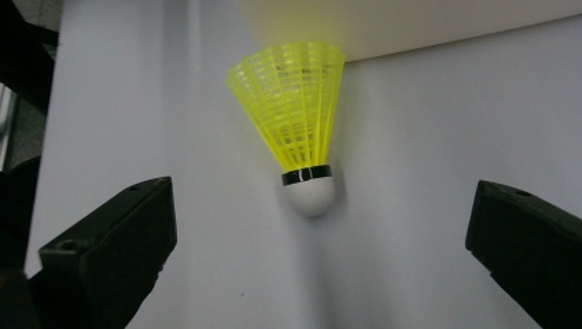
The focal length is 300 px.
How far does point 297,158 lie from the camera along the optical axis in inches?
6.14

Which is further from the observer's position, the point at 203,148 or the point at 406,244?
the point at 203,148

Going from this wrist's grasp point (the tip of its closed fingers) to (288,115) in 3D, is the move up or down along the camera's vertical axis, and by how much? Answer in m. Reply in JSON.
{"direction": "up", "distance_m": 0.031}

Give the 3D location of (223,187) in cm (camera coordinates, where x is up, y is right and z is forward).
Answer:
(-1.4, -4.1, 18.1)

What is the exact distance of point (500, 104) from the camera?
0.176m

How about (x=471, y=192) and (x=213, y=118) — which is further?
(x=213, y=118)

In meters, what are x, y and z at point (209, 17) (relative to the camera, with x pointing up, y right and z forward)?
(0.114, -0.063, 0.230)

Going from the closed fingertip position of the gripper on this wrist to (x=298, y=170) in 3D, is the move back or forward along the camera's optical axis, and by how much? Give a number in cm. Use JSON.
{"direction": "forward", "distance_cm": 4.1}

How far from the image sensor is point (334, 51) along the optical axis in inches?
6.17

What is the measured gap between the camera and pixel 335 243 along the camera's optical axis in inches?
6.34

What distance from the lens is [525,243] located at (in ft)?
0.236

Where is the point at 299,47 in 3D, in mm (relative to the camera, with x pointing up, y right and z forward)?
(58, 5, 148)

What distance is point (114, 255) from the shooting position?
0.204 ft

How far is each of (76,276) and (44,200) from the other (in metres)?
0.187

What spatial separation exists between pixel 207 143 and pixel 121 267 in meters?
0.135

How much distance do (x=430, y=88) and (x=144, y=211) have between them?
0.579 ft

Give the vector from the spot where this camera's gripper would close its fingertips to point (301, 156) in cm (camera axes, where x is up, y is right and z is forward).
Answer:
(1.0, -0.3, 4.4)

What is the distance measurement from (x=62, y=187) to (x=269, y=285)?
6.06 inches

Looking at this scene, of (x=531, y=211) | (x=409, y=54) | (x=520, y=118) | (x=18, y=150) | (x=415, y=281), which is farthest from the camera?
(x=18, y=150)

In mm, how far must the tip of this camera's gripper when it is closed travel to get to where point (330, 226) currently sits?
61

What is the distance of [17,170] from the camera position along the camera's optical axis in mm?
414

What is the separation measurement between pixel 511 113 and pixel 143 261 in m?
0.200

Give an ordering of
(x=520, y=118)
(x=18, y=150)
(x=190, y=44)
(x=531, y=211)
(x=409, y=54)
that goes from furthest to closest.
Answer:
(x=18, y=150) > (x=190, y=44) > (x=409, y=54) > (x=520, y=118) > (x=531, y=211)

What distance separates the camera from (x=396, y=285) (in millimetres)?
149

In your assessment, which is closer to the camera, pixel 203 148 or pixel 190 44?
pixel 203 148

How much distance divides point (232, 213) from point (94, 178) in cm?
10.0

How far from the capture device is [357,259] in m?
0.156
